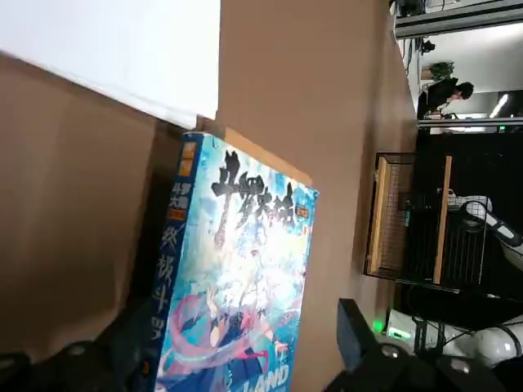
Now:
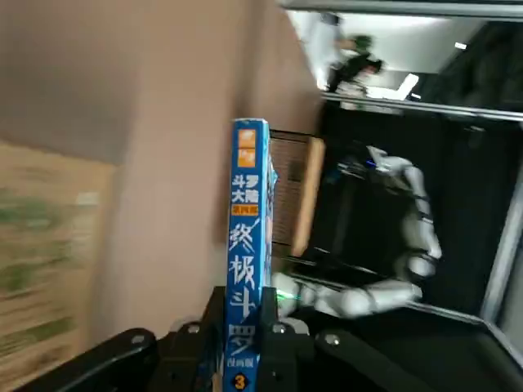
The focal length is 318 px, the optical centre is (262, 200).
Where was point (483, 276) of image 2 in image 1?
out of view
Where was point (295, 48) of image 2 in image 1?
[403, 75]
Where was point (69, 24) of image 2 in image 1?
[290, 55]
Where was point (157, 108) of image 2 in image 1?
[328, 129]
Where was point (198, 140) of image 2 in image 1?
[348, 162]
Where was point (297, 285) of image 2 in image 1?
[415, 324]
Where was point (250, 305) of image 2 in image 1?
moved
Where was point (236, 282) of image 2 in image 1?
moved
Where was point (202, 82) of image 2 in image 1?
[351, 106]
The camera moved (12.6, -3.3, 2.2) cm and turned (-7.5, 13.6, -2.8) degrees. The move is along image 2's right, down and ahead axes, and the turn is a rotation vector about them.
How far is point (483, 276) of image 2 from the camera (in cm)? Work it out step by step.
Match in image 1: out of view, so can't triangulate
Estimated depth ≈ 180.9 cm
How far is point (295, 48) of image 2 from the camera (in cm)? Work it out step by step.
Match in image 1: (403, 75)
Lens distortion: small
With the camera's turn undone = (403, 75) rotated by (7.5, -13.6, 2.8) degrees = (332, 41)
Shift in x = 332 - 295 = 37 px
Pixels from centre = 332 - 262 = 70 px
Depth = (focal length · move right - pixels from centre · move ahead) / shift = (318 · 12.6 - 70 · 2.2) / 37 = (4006.8 - 154) / 37 = 3852.8 / 37 = 104.1 cm
